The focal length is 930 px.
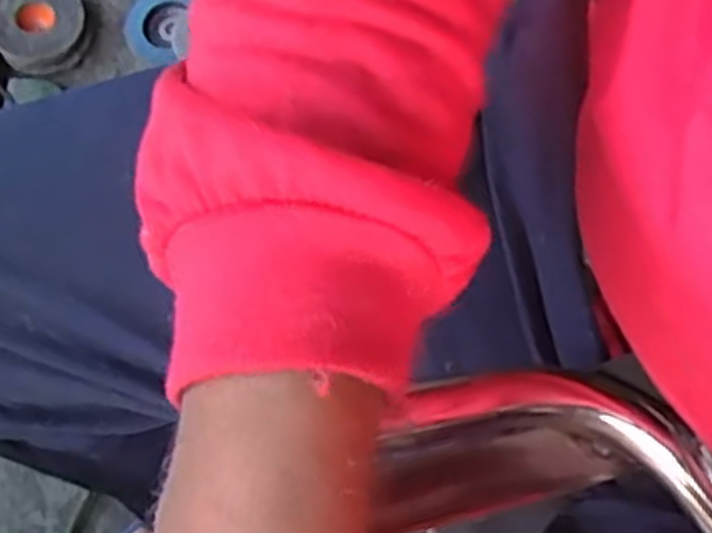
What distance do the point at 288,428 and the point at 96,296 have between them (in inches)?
9.20

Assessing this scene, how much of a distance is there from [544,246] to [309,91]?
16.2cm

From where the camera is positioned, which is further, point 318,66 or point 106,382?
point 106,382

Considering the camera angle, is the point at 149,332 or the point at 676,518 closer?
the point at 676,518

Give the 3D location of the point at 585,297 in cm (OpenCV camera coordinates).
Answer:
(8.2, 1.1, 32.9)

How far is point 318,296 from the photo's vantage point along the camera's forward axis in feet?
0.620

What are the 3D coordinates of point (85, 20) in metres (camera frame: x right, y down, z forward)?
(-0.286, -0.261, 1.001)

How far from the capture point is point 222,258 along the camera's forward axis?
0.198m

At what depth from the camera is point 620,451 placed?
326 mm

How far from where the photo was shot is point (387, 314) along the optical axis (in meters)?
0.194

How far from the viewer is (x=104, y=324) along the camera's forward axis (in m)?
0.392

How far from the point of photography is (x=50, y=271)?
1.278 ft

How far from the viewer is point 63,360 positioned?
0.402 metres

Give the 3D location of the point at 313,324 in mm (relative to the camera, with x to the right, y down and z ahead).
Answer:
(-8, 11, 186)

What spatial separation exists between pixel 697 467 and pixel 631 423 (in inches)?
1.04

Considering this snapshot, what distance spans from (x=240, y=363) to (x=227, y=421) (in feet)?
0.037

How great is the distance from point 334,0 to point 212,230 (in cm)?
6.1

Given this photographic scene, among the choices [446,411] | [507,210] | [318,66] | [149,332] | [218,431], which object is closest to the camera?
[218,431]

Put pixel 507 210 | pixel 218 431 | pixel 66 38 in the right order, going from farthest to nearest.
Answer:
pixel 66 38 > pixel 507 210 > pixel 218 431

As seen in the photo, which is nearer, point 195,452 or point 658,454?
point 195,452

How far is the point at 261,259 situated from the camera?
193 millimetres

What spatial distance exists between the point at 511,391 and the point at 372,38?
0.470 ft

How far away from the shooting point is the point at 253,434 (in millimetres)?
178
